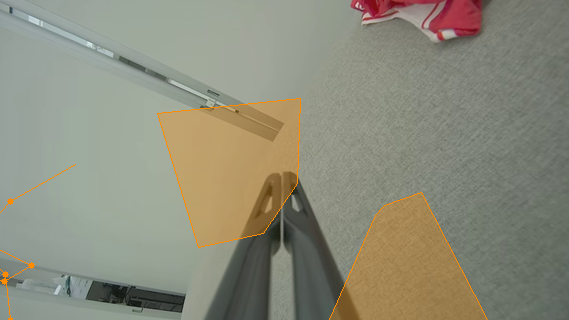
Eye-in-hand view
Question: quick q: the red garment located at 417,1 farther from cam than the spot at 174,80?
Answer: no

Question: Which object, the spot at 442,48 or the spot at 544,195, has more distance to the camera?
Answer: spot at 442,48

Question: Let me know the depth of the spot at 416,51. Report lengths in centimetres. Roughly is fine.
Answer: 22

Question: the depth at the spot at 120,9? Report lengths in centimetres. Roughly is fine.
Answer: 58

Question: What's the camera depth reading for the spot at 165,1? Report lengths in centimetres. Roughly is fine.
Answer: 58

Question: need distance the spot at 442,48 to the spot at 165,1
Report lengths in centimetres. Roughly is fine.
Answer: 64

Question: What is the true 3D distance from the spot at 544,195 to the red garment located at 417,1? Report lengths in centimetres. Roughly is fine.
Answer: 16

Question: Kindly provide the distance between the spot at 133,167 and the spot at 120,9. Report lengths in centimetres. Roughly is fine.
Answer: 47

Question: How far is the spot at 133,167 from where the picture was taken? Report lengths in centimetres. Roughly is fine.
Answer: 81

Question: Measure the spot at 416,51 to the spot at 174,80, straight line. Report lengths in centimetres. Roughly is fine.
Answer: 64

